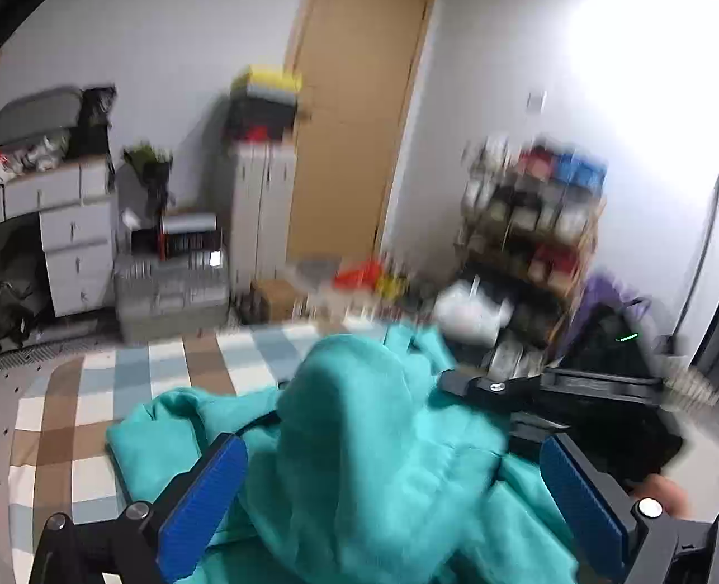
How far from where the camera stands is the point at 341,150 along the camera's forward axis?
1.962 m

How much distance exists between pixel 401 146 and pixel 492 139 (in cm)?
93.5

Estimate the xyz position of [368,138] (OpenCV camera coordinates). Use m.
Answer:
(0.035, -0.961, 2.016)

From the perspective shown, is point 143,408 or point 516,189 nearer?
point 143,408

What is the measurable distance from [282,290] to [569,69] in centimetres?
167.3

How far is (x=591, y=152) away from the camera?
1.184 m

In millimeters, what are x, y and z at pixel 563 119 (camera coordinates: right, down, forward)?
(903, -846, 1264)

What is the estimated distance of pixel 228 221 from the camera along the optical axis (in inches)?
51.74

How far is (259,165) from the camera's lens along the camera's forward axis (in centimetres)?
127.4

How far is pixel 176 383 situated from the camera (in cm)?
38.4

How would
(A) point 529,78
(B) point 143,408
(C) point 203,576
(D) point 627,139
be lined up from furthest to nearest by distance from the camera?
(A) point 529,78 → (D) point 627,139 → (B) point 143,408 → (C) point 203,576

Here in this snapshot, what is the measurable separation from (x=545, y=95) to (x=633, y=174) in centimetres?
57.9

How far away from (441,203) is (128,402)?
1846 millimetres

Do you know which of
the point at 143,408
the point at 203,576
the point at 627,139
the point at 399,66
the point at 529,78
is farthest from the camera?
the point at 399,66

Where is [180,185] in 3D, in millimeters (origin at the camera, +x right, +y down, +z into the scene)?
(-891, -555, 1508)

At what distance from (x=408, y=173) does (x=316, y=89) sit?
0.794 metres

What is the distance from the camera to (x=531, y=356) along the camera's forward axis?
1202 millimetres

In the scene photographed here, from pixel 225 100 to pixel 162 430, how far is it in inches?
65.72

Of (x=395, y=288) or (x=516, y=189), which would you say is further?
(x=395, y=288)

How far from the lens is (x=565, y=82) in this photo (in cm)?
121.1

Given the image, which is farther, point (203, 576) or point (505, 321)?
point (505, 321)

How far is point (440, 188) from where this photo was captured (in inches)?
75.03

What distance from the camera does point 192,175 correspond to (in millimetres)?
1524
